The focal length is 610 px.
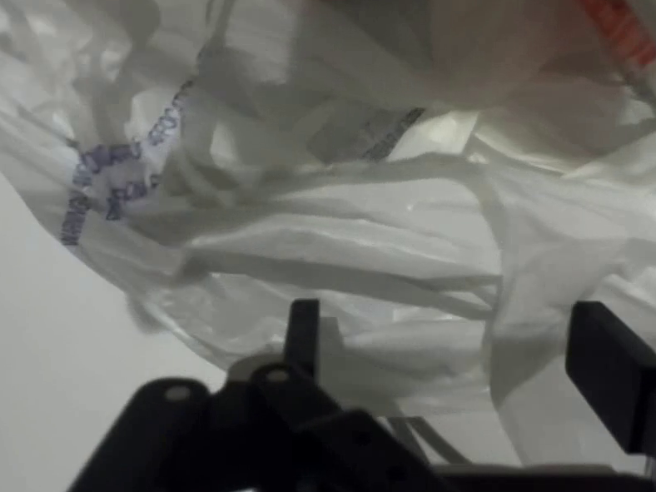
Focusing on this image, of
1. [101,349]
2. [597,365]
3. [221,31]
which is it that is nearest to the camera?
[597,365]

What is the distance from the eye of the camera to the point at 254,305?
19.1cm

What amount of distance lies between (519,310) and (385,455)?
0.355 ft

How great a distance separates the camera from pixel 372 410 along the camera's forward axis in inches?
8.09

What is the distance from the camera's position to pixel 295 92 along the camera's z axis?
206 mm

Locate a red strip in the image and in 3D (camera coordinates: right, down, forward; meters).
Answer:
[605, 6], at (0.074, -0.064, 0.163)

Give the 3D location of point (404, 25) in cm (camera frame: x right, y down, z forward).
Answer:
(2.5, -7.3, 20.3)

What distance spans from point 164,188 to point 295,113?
0.180ft

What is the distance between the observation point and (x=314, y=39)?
19.9 centimetres

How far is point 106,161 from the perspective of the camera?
0.172 meters

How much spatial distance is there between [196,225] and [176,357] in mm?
105

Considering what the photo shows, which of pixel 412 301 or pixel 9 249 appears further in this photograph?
pixel 9 249

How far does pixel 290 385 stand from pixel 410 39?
0.132m

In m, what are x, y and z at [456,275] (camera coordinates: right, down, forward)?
(0.040, 0.009, 0.188)

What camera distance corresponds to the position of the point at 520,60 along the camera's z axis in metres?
0.192

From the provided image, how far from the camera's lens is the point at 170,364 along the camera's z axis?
0.879 ft

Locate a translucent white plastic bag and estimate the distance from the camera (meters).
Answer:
(340, 236), 0.183 meters

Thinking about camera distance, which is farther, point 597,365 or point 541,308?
point 541,308

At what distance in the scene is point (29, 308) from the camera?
29.1cm
